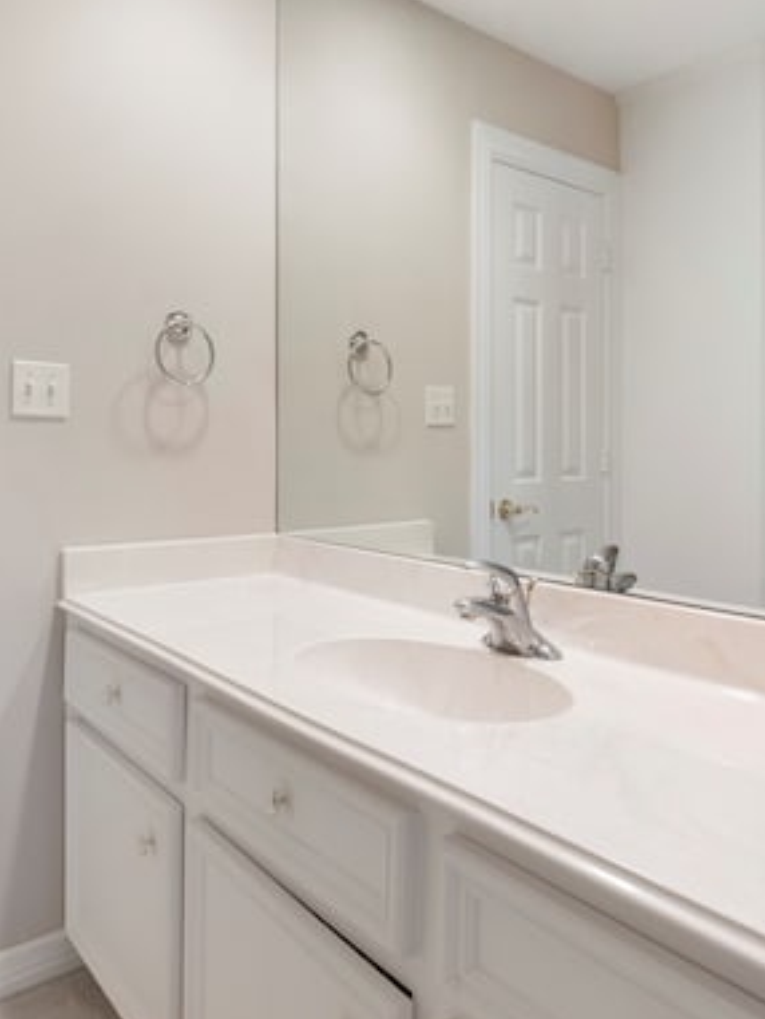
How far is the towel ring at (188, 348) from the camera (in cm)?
179.2
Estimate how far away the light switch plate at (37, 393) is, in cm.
160.7
